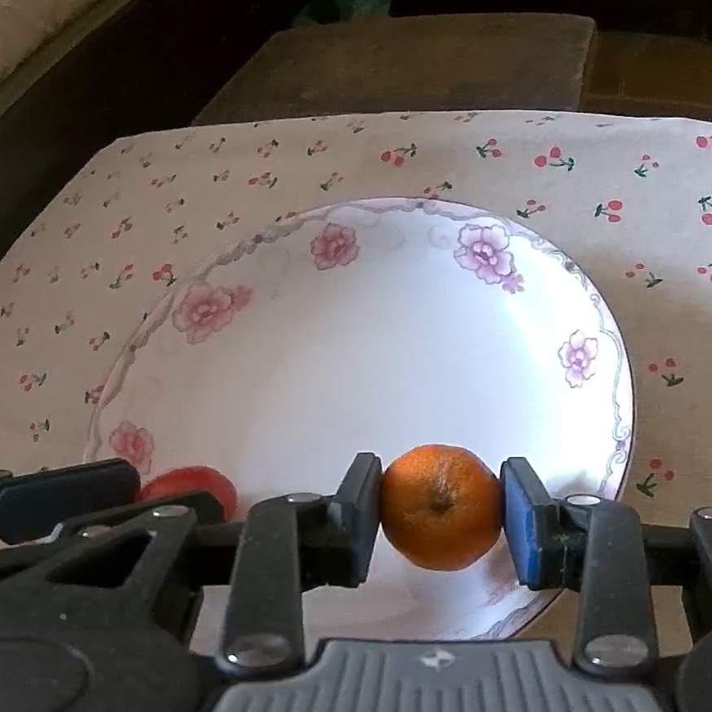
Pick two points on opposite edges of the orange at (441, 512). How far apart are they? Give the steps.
Actual span ~ 2.9 cm
Opposite edges: (441, 445), (441, 570)
Span in pixels = 570 - 445 = 125 px
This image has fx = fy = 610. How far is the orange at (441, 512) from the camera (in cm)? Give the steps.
Distance = focal length * actual span / span in pixels = 610 * 2.9 / 125 = 14.2 cm
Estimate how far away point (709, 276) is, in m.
0.230
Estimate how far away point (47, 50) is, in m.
0.387
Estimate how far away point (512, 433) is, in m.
0.197
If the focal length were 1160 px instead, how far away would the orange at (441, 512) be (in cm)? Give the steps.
Distance = focal length * actual span / span in pixels = 1160 * 2.9 / 125 = 26.9 cm
